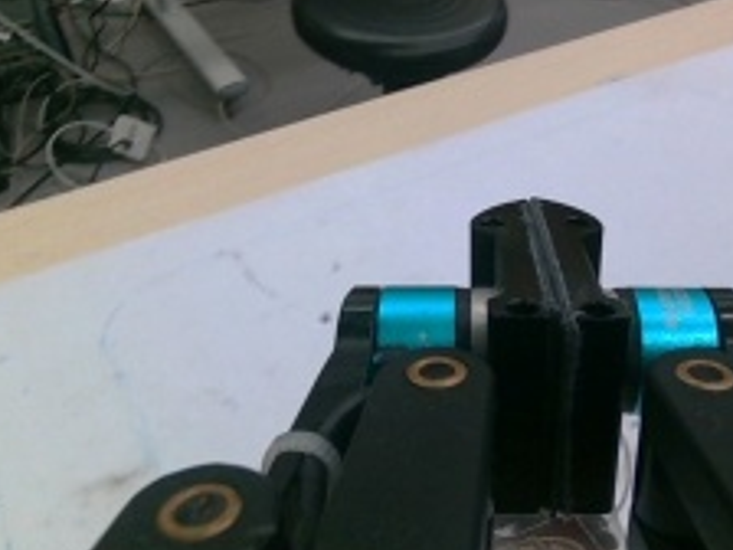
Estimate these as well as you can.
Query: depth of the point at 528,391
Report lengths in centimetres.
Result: The depth is 8.5 centimetres.
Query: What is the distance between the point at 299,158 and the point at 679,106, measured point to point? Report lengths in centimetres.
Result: About 25.4 centimetres apart.
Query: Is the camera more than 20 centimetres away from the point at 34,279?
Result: yes
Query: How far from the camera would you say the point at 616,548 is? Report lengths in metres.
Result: The depth is 0.096 metres.
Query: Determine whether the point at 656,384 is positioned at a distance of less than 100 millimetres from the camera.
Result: yes
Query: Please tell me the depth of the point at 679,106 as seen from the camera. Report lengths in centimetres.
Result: The depth is 45.3 centimetres.
